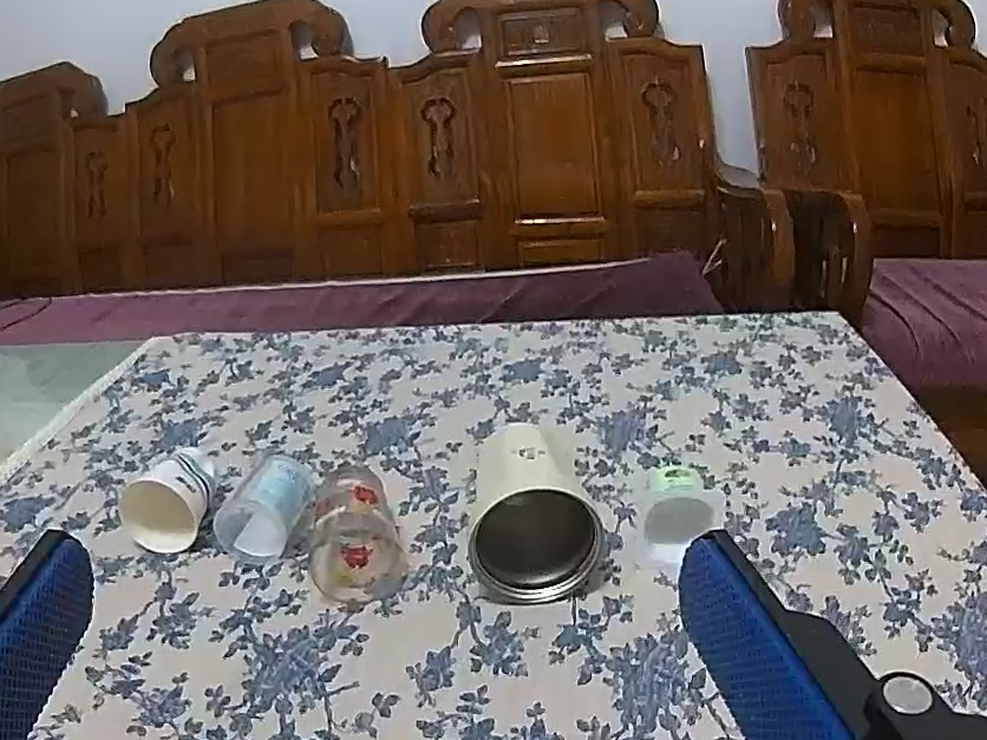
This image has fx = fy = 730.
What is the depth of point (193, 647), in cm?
46.4
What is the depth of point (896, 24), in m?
1.221
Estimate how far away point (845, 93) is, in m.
1.298
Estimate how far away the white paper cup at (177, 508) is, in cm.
58.8
